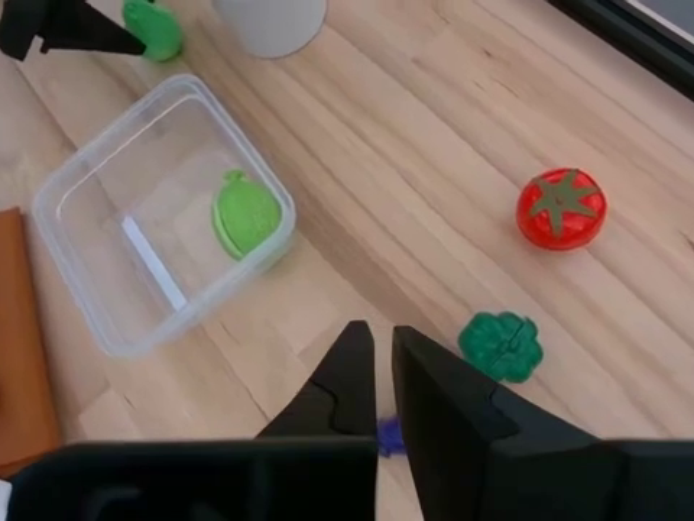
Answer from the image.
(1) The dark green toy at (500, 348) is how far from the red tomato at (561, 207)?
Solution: 3.9 in
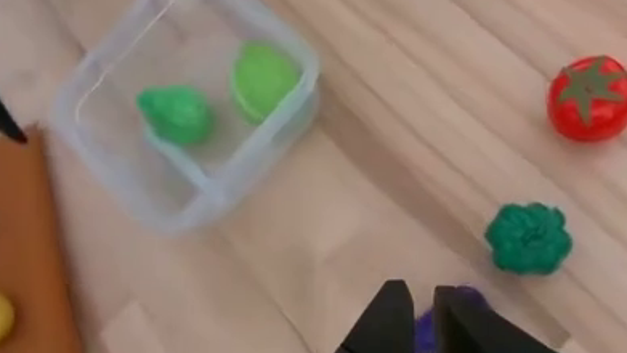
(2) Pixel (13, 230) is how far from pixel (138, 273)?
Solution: 4.9 in
